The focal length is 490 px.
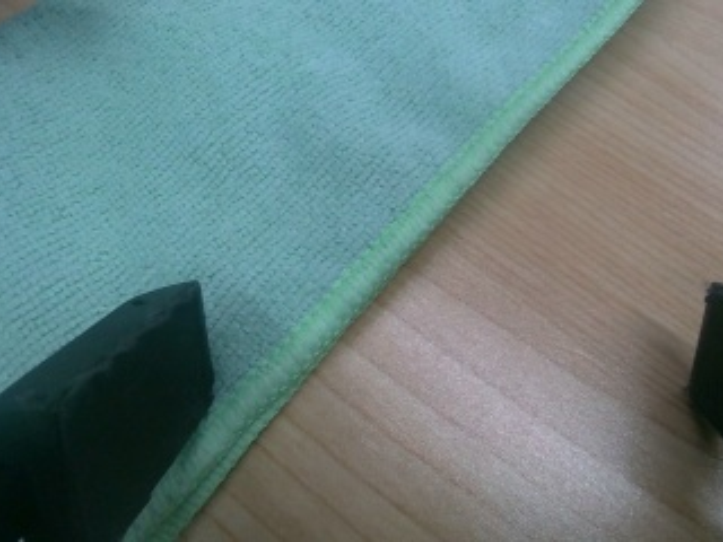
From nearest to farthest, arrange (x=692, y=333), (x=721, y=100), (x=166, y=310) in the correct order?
1. (x=166, y=310)
2. (x=692, y=333)
3. (x=721, y=100)

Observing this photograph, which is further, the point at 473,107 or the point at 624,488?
the point at 473,107

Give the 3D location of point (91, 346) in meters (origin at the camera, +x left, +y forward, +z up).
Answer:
(0.034, 0.066, -0.010)

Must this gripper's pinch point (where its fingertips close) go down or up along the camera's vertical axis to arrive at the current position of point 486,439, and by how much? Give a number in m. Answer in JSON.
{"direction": "down", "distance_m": 0.025}

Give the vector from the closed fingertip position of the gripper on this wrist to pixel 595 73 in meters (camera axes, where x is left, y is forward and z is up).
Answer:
(-0.045, 0.017, 0.061)

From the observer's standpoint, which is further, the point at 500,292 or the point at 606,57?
the point at 606,57

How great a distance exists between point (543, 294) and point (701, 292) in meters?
0.034

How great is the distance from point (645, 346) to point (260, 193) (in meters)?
0.084

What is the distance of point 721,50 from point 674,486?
11.9 centimetres

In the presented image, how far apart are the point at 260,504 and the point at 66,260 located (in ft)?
0.191

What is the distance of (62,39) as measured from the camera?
0.402 ft

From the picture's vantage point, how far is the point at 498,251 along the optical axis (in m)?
0.107

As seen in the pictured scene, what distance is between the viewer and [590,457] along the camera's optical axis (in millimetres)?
87

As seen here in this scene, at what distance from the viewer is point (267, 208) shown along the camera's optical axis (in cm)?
10.0

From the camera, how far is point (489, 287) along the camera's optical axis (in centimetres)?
10.4

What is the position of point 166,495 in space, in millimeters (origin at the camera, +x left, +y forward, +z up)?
(30, 80, -35)

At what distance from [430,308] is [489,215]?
0.088 ft

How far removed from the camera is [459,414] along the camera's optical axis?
9.3 cm

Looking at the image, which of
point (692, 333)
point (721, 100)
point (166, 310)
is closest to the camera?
point (166, 310)

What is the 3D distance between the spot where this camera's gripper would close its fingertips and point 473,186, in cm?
2.7

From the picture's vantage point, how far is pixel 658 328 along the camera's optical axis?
0.315 feet

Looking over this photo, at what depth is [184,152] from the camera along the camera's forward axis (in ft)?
0.349

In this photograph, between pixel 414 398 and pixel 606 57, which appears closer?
pixel 414 398

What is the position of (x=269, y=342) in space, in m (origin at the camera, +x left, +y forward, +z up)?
(0.016, 0.089, -0.013)

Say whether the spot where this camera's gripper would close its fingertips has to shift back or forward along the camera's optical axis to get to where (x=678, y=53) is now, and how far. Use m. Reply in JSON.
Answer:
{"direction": "forward", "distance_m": 0.018}

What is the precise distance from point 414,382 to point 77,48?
0.360 feet

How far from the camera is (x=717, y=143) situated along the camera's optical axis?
115mm
